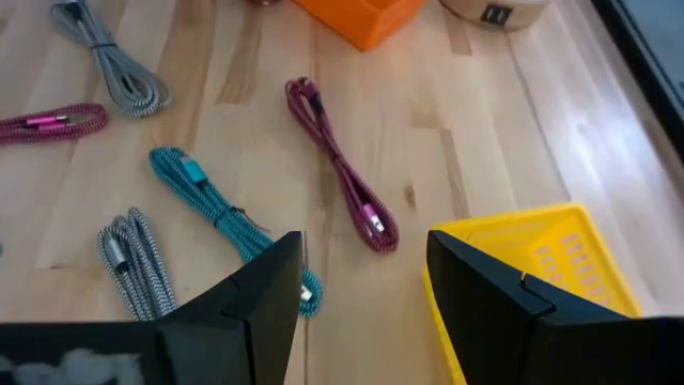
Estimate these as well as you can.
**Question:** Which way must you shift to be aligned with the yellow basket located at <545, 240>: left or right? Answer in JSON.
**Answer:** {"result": "right"}

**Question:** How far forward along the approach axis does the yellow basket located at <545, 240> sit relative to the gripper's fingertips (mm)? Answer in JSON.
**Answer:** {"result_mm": 126}

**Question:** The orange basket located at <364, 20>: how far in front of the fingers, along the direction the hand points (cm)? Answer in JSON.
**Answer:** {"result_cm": 25.9}

